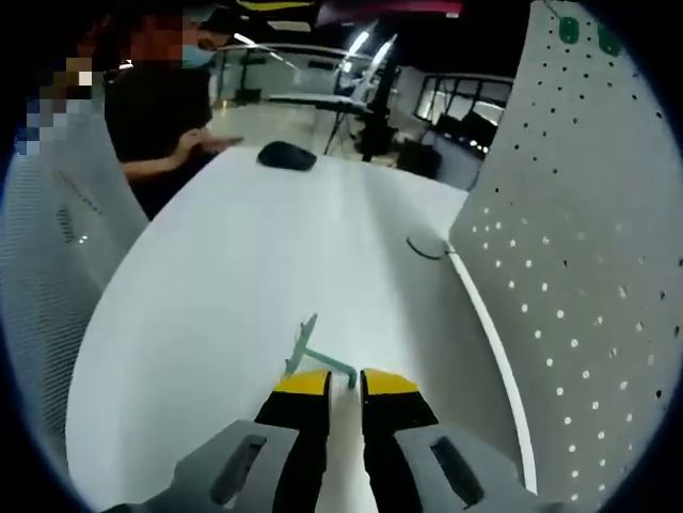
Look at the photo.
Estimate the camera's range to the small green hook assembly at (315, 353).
about 0.136 metres
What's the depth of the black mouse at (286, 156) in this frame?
about 0.321 metres
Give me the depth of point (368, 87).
about 0.490 metres
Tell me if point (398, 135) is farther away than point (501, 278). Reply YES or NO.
YES
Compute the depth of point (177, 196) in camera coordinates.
about 0.225 metres
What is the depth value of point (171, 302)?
about 0.130 metres
